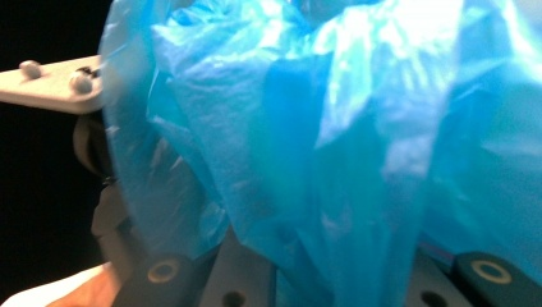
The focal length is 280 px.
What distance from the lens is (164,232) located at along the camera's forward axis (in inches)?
3.78

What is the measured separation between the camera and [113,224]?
115 mm

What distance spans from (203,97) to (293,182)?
0.03 metres

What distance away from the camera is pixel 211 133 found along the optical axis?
6.8 centimetres

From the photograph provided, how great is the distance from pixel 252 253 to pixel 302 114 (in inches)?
1.40

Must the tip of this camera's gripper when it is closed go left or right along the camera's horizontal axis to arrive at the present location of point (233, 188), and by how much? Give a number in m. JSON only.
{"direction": "left", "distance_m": 0.018}

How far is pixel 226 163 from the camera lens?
68 millimetres

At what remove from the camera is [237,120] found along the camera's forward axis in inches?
2.58

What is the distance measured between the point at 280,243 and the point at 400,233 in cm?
2.8

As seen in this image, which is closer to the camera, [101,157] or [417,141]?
[417,141]

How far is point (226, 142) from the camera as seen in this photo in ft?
0.22

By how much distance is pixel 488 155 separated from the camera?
0.07m

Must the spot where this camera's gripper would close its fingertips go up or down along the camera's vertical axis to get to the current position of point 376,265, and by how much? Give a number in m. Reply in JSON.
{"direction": "down", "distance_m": 0.017}

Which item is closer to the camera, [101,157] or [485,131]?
[485,131]

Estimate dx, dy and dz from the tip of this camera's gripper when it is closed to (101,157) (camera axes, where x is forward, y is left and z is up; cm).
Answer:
(0.2, 7.9, 0.5)

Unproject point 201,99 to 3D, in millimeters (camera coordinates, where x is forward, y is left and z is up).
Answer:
(67, 17, 13)

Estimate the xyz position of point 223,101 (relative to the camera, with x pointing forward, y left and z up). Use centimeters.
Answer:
(6.6, 1.1, 1.2)

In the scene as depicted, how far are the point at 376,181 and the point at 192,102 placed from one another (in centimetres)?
4.6

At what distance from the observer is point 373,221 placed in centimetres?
5.7

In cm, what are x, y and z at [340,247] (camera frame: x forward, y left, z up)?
(6.1, -1.5, -2.1)

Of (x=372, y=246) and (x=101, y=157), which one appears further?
(x=101, y=157)

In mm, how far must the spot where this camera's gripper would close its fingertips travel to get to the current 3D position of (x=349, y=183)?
55

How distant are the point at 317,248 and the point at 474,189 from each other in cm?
4.3

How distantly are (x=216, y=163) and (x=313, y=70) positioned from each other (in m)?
0.03

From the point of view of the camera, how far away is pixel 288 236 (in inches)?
2.71
